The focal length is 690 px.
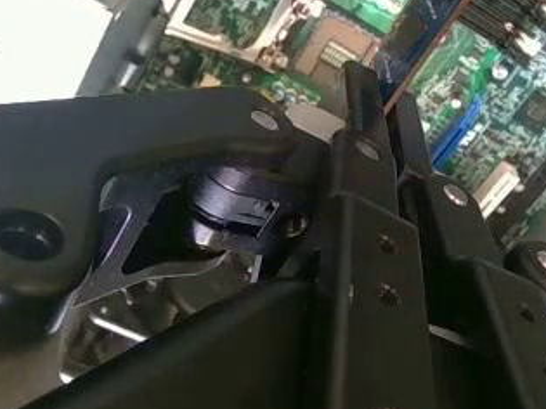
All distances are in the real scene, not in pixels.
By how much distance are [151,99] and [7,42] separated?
13.5cm

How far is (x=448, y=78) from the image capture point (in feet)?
1.18

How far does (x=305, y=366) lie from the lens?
0.08 m

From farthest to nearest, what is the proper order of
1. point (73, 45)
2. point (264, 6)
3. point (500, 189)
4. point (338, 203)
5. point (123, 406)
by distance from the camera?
point (500, 189)
point (264, 6)
point (73, 45)
point (338, 203)
point (123, 406)

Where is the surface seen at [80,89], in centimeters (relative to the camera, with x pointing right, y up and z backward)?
(-6.3, 3.8, -23.0)

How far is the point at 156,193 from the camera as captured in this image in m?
0.10

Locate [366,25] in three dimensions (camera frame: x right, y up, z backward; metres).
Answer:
(0.049, 0.093, -0.347)

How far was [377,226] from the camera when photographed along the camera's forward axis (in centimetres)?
9.4

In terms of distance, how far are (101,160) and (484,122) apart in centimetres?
32.0

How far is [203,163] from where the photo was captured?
0.10 m

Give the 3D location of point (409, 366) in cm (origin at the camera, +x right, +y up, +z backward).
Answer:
(1.5, -1.7, -7.4)

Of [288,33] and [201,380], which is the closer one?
[201,380]

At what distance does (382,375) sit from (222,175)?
4.4cm

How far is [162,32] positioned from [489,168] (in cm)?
19.9

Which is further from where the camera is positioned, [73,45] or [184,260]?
[73,45]

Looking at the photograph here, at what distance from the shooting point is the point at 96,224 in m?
0.08

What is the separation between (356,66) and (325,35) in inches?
8.06

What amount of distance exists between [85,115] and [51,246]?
0.03 meters

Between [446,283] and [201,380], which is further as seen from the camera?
[446,283]

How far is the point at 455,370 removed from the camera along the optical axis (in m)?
0.09

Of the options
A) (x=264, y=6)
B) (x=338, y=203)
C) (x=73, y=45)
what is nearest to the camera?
(x=338, y=203)

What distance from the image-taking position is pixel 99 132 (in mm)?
91

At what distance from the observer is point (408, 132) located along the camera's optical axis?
0.14 m
